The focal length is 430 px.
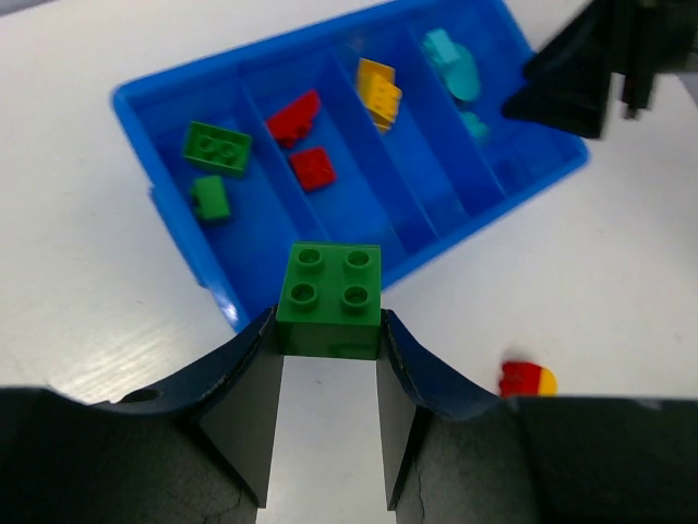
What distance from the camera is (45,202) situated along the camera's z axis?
1.042ft

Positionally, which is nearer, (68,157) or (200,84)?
(200,84)

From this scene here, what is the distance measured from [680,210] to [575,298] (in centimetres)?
21.9

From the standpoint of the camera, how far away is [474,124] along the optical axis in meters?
0.428

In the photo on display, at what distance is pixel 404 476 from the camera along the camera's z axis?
0.079 meters

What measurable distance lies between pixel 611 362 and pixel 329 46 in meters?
0.427

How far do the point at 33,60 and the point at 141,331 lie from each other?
0.230m

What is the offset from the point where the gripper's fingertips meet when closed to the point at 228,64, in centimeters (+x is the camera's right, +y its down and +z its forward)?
(-7.6, -15.6, 14.4)

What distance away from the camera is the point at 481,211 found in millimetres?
404

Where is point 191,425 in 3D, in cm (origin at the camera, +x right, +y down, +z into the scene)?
(-2.2, 2.3, 6.0)

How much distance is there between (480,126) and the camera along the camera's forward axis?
429 millimetres

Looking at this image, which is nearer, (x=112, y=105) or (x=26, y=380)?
(x=112, y=105)

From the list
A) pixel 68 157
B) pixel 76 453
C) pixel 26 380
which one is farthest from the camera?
pixel 68 157

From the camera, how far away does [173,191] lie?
0.879 ft

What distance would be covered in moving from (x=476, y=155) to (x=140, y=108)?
27.2 centimetres

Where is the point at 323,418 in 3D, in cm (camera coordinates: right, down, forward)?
(-2.0, 12.7, 35.2)

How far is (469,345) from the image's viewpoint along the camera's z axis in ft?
1.334

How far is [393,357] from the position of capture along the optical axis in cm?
9.9

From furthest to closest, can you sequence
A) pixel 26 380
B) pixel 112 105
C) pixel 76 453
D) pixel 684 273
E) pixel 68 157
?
pixel 684 273
pixel 68 157
pixel 26 380
pixel 112 105
pixel 76 453

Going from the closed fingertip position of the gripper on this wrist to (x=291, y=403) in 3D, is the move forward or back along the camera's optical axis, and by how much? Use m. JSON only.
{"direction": "forward", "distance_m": 0.197}

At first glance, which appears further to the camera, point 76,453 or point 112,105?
point 112,105

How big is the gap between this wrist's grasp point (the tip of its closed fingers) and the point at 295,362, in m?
0.217

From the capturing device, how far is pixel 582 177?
0.492 meters

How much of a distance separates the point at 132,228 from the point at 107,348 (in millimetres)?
93

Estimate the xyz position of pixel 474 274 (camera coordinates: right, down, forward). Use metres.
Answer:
(0.126, 0.010, 0.423)

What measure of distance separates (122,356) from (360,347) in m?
0.253

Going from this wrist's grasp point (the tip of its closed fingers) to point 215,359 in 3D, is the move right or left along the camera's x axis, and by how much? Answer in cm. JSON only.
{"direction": "left", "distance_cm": 2.4}
